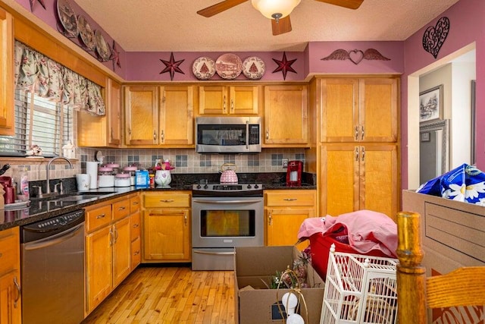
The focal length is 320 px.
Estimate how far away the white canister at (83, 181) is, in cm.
320.7
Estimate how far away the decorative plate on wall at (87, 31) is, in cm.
269.5
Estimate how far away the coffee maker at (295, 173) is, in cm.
385.7
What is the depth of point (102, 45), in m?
3.03
